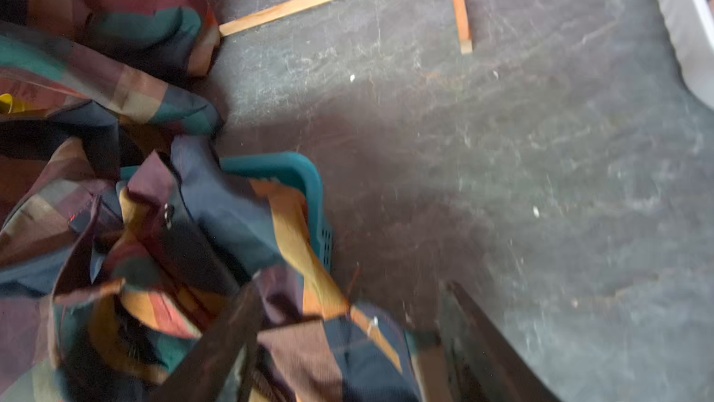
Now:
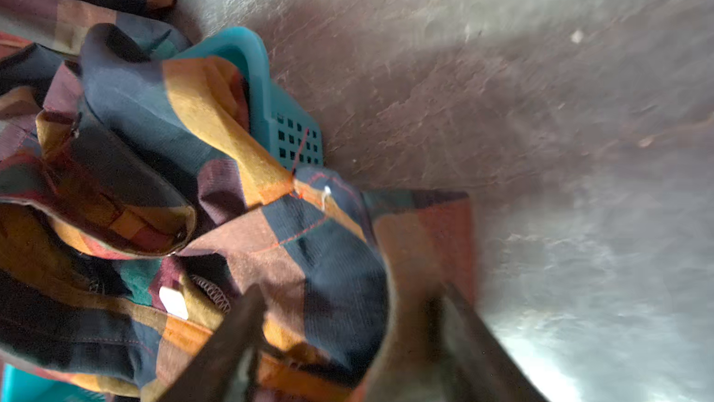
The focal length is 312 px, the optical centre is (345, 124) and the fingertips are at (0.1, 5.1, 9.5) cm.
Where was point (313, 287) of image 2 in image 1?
[348, 389]
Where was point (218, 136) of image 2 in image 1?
[305, 264]
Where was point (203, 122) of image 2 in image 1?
[296, 253]
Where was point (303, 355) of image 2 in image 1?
out of view
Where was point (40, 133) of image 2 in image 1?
[126, 211]
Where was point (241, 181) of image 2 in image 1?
[303, 293]
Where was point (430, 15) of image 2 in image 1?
[434, 161]
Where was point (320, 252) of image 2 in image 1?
[358, 364]
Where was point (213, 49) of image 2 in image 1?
[275, 167]
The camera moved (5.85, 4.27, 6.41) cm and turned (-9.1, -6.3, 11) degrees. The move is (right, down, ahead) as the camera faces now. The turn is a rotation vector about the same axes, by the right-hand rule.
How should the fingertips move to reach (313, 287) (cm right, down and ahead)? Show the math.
In image 1: (348, 389)
Lens distortion: small
With the camera's turn undone = (348, 389) rotated by (9.1, 6.3, -11) degrees = (422, 309)
Disparity in x = 422 - 313 = 109 px
Pixels from centre = 422 - 345 = 77 px
Depth = (focal length * move right - pixels from centre * move ahead) / disparity = (312 * 5.85 - 77 * 6.41) / 109 = (1825.2 - 493.57) / 109 = 1331.63 / 109 = 12.2 cm
Right of the camera: about -1.3 cm
Down from the camera: about 6.0 cm
Offset = (right, down, depth) - fingertips = (-1.3, 6.0, 12.2) - (0.1, 5.1, 9.5) = (-1.4, 0.9, 2.7) cm
Between the fingers? no
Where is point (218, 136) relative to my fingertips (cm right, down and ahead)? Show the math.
In image 1: (305, 264)
Lens distortion: small
With the camera's turn undone = (305, 264) rotated by (9.1, 6.3, -11) degrees = (362, 209)
Disparity in x = 362 - 218 = 144 px
Pixels from centre = 362 - 345 = 17 px
Depth = (focal length * move right - pixels from centre * move ahead) / disparity = (312 * 5.85 - 17 * 6.41) / 144 = (1825.2 - 108.97) / 144 = 1716.23 / 144 = 11.9 cm
Right of the camera = (x - centre x) * depth / focal length = (218 - 345) * 11.9 / 312 = -4.8 cm
Down from the camera = (y - centre y) * depth / focal length = (136 - 124) * 11.9 / 312 = 0.5 cm
Offset = (right, down, depth) - fingertips = (-4.8, 0.5, 11.9) - (0.1, 5.1, 9.5) = (-4.9, -4.6, 2.4) cm
Between the fingers? no
